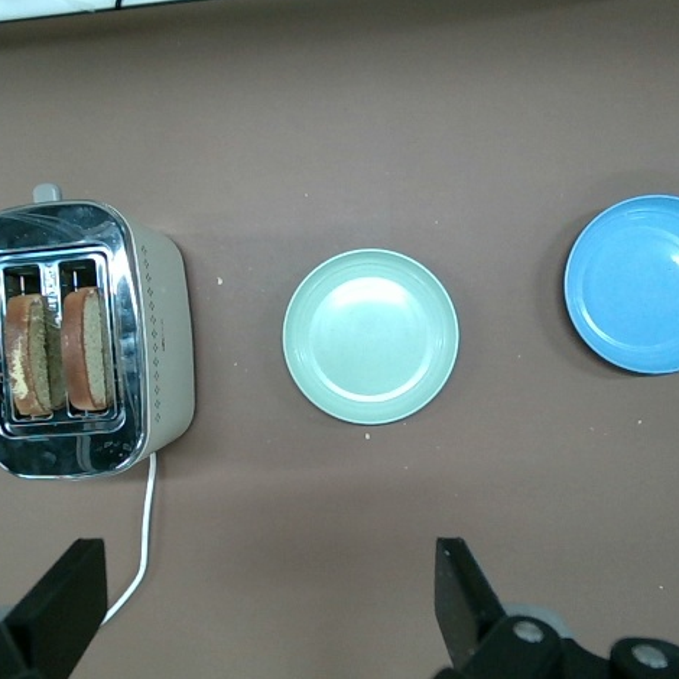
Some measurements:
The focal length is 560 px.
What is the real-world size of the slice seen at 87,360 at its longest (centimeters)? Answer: about 10.3 centimeters
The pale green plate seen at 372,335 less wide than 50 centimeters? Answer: yes
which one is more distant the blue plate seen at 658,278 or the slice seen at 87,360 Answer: the blue plate
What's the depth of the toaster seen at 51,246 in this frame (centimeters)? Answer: about 49.1 centimeters
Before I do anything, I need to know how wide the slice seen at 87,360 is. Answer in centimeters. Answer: about 4.0 centimeters
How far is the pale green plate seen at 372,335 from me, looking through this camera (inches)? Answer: about 25.6 inches
